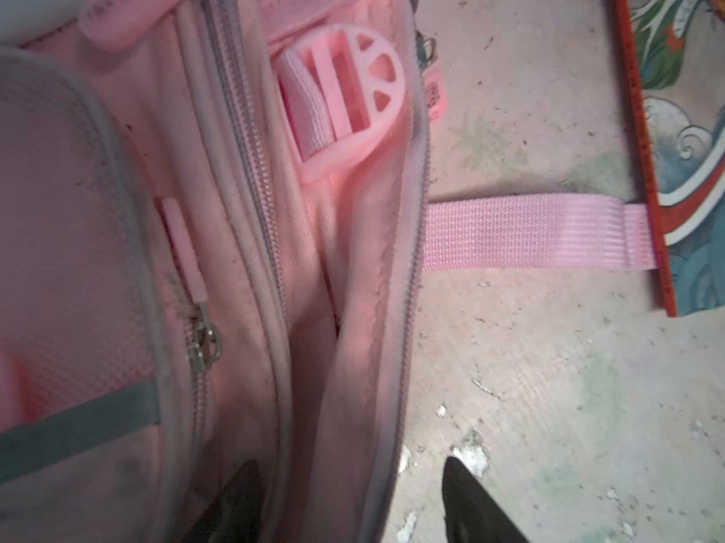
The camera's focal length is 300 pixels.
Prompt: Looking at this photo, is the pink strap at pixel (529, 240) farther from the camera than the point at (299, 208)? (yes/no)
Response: yes

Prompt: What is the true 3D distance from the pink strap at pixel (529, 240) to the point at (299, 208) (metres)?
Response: approximately 0.096 m

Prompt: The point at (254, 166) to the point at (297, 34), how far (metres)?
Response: approximately 0.040 m

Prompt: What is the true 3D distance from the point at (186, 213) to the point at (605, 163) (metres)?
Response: approximately 0.168 m

